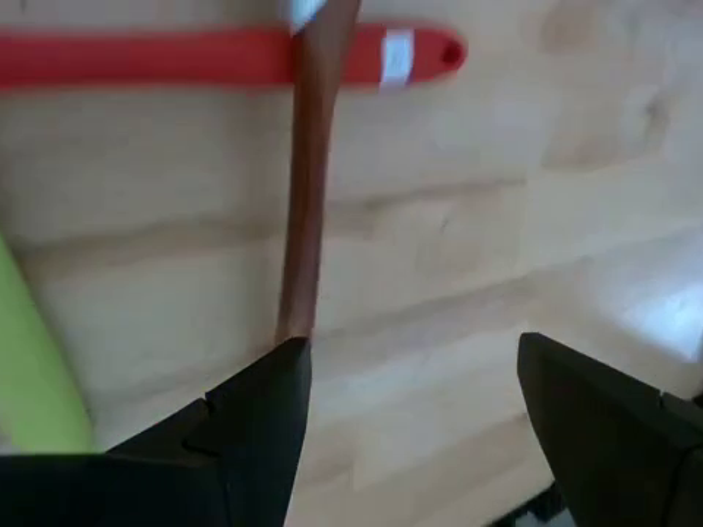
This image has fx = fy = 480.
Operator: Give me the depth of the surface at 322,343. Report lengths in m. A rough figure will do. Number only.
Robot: 0.17
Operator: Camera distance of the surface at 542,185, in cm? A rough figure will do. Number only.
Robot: 20
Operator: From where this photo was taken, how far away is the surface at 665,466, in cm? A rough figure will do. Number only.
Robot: 6
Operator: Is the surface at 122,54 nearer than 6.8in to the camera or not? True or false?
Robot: true
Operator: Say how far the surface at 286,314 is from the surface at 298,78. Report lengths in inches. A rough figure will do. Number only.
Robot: 3
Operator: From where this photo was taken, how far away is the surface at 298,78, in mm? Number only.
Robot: 123
